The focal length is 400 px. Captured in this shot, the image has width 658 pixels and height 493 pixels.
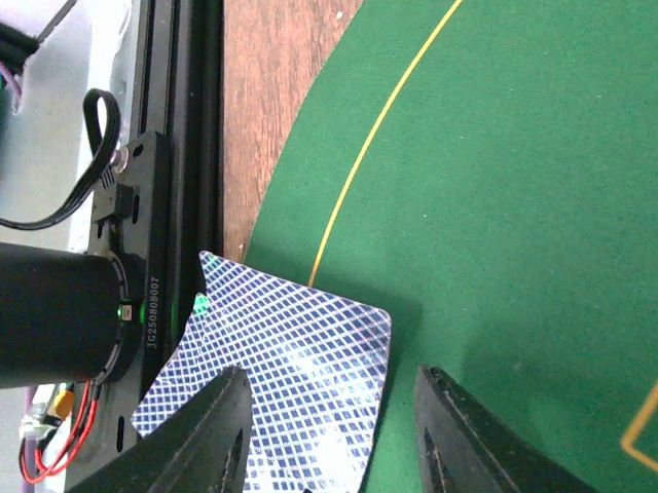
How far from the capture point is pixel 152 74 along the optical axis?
0.804 feet

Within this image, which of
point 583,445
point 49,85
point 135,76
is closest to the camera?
point 583,445

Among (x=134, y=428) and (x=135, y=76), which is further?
(x=135, y=76)

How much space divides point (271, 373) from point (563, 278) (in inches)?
3.67

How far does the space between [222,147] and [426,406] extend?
15.2 centimetres

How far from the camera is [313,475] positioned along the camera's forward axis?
12.2 centimetres

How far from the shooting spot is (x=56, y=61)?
36.4 centimetres

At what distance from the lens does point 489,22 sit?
116 millimetres

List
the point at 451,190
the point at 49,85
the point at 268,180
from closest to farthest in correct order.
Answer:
the point at 451,190, the point at 268,180, the point at 49,85

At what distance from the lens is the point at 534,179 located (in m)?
0.102

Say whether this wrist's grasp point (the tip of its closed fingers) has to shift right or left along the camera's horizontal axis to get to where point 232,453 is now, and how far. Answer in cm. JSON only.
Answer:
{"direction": "left", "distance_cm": 2.2}

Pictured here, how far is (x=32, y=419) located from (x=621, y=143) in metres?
0.267

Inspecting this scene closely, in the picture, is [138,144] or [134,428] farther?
[138,144]

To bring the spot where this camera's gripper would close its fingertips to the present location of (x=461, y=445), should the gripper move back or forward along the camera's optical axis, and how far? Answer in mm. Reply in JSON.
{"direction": "back", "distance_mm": 27}

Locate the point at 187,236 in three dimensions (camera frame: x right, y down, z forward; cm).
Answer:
(-6.8, -0.5, 19.7)

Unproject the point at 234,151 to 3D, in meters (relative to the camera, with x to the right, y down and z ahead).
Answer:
(-0.042, -0.044, 0.184)

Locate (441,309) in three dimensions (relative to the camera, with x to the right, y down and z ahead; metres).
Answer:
(0.032, 0.018, 0.111)

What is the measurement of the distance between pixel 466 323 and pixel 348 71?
98 millimetres

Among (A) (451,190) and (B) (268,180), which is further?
(B) (268,180)

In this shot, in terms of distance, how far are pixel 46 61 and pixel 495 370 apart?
468 mm

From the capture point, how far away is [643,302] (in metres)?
0.085

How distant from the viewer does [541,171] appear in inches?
3.99

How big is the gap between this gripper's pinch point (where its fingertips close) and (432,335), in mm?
34

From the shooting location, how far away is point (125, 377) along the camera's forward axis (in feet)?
0.595

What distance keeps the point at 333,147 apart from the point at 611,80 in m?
0.082

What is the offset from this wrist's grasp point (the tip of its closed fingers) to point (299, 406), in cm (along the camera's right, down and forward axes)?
(-1.0, 1.7, 3.2)

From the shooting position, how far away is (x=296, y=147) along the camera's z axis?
0.156 metres
